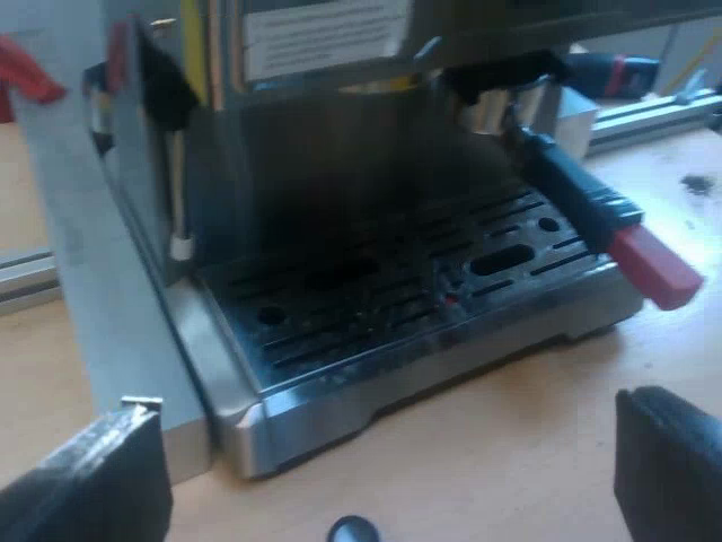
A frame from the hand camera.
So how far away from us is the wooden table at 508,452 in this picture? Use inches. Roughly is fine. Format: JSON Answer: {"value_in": 17}
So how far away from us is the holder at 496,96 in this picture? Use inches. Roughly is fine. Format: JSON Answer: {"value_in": 16}
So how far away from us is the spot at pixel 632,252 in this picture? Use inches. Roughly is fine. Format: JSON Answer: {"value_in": 14}
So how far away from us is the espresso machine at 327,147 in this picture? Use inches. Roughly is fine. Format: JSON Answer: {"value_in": 17}
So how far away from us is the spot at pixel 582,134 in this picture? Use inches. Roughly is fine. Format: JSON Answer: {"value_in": 25}
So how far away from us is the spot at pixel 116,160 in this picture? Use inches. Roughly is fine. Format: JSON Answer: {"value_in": 21}
